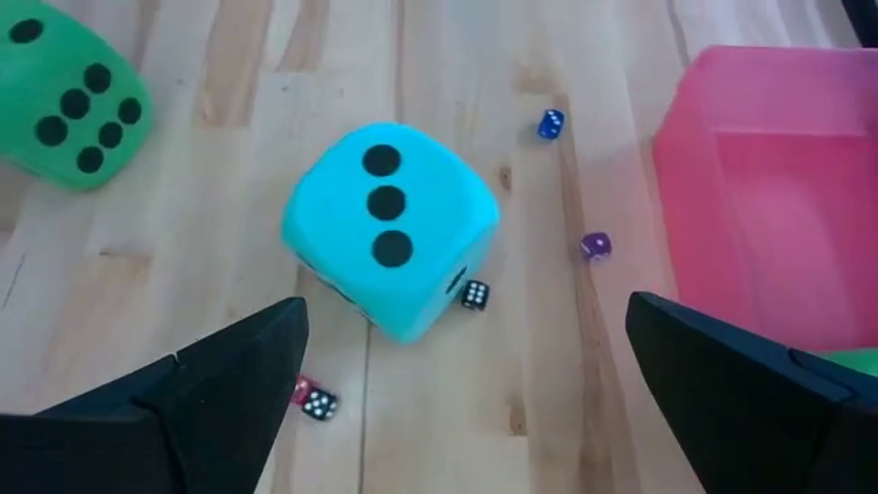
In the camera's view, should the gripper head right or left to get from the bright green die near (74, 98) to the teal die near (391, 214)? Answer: right
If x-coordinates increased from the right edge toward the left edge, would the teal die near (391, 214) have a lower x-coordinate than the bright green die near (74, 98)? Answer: yes
